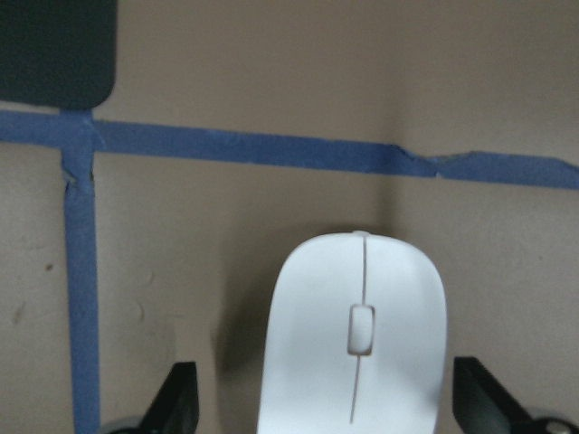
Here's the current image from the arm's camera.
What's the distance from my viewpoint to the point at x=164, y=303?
14.5 centimeters

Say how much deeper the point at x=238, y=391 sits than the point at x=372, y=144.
2.1 centimeters

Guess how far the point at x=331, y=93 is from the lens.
12.9 centimeters

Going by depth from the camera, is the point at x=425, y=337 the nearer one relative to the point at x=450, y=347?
Yep

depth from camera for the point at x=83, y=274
14.2 centimeters

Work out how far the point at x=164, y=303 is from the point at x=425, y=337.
8.7 centimeters

